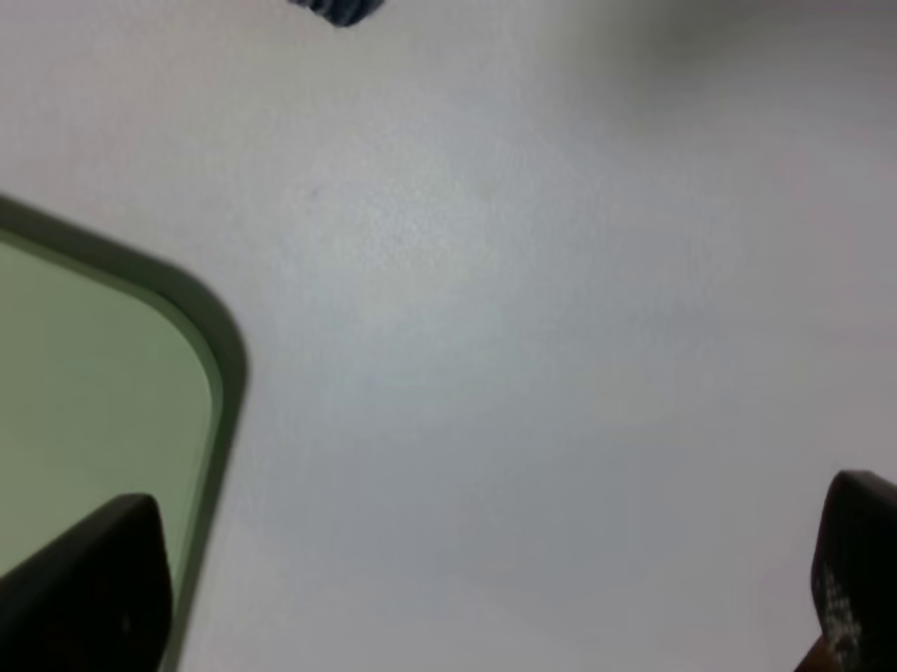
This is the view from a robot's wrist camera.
### Looking at this frame, should the TCP go left to align with the tray at 84,392? (Y/N)
Y

### How much farther forward along the approach axis is the tray at 84,392 than the fingertips? Reply in plain English.
The forward distance from the fingertips along the gripper's axis to the tray at 84,392 is 17.0 centimetres.

